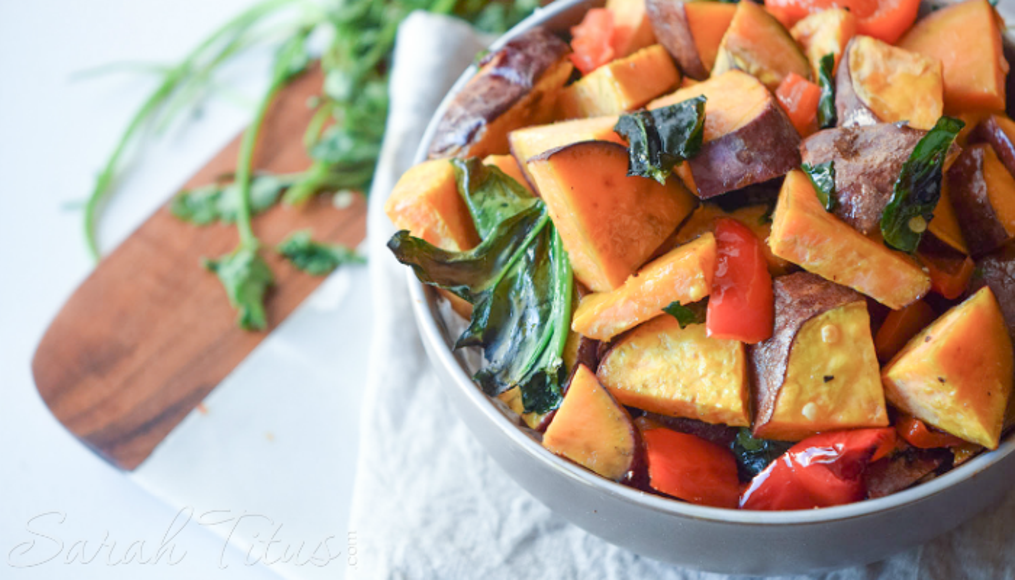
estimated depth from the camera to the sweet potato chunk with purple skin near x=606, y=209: 10 in
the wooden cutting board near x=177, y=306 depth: 16 in
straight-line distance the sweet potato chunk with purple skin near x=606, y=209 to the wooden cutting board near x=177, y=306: 8 in
